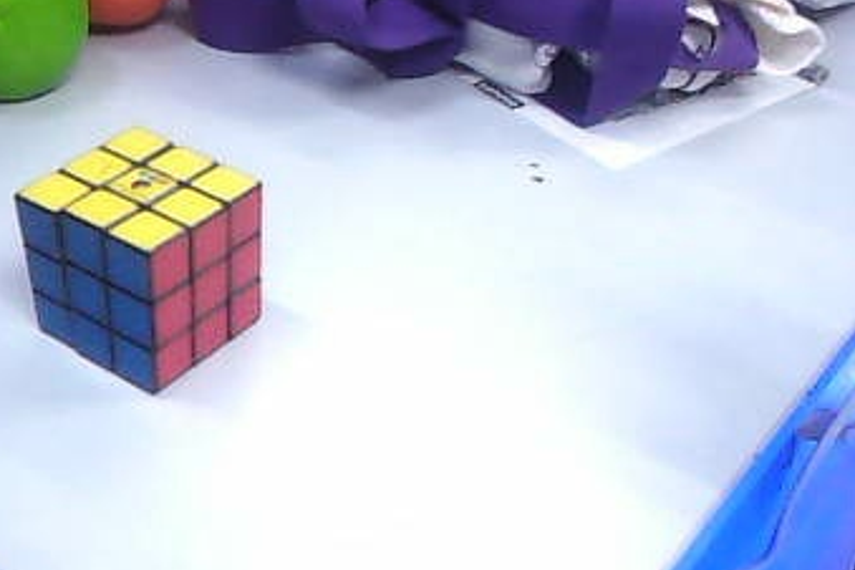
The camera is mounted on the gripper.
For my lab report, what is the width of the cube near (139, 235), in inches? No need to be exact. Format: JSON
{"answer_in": 4}

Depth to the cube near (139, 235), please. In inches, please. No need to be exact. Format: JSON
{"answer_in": 14}

